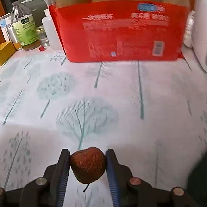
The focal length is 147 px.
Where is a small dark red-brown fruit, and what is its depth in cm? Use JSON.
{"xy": [87, 165], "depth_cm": 10.4}
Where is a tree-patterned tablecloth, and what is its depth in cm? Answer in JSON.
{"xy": [63, 103], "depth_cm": 26.3}
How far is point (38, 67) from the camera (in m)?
0.357
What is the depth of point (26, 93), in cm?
30.0
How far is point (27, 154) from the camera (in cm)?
21.1
